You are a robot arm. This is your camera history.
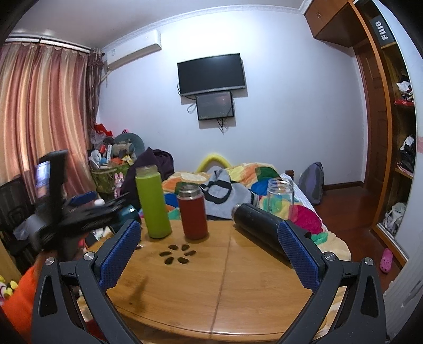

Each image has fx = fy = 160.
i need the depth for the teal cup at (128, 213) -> 413 mm
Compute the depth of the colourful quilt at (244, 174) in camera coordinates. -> 1040 mm
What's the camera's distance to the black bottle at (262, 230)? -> 309 mm
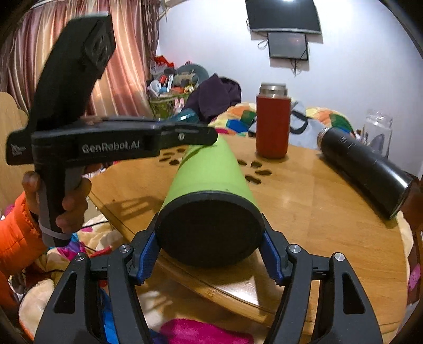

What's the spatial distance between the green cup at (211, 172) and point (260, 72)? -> 1837 mm
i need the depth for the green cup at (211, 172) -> 97 mm
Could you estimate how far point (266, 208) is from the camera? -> 169 mm
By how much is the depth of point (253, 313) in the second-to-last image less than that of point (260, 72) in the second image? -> 1282 mm
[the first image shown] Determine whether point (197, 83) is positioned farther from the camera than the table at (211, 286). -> Yes
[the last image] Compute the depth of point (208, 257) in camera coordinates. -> 98 mm
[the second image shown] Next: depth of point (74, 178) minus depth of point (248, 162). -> -168 mm
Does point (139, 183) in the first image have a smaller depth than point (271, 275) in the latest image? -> No
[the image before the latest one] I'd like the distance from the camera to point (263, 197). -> 719 mm
